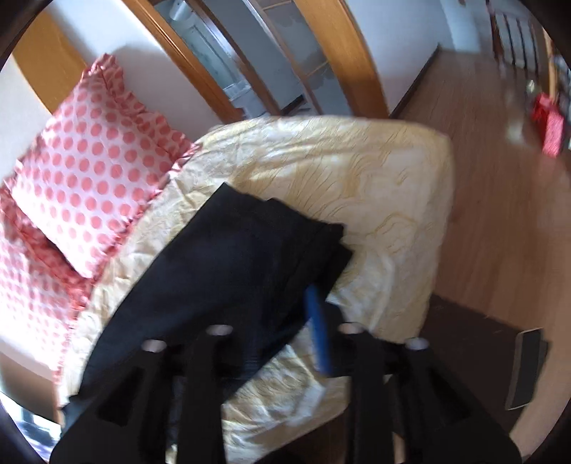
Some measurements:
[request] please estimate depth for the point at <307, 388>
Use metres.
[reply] 0.100 metres
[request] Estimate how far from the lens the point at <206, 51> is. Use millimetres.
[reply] 2116 millimetres
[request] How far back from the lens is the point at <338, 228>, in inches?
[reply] 5.6 inches
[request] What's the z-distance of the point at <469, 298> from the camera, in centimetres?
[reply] 59.0 centimetres
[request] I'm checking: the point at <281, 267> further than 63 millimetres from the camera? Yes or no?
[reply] yes
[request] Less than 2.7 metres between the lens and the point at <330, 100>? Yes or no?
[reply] yes
